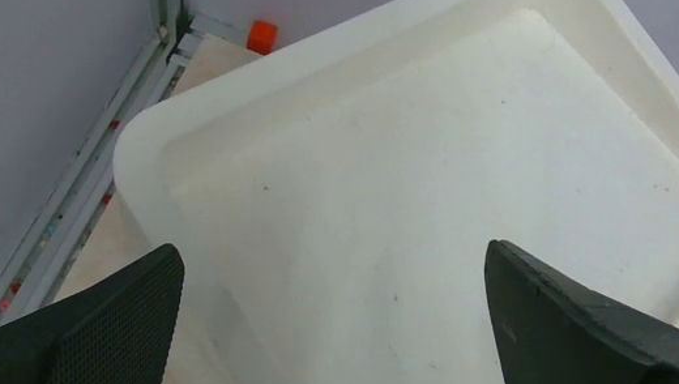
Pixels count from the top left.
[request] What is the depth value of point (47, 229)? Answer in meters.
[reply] 0.486 meters
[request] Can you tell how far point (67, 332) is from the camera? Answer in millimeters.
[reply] 86 millimeters
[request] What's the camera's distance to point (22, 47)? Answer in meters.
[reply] 0.370 meters
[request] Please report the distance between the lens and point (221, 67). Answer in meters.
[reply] 0.549 meters
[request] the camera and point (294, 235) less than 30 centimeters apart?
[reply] yep
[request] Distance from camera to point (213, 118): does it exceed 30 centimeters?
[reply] nope
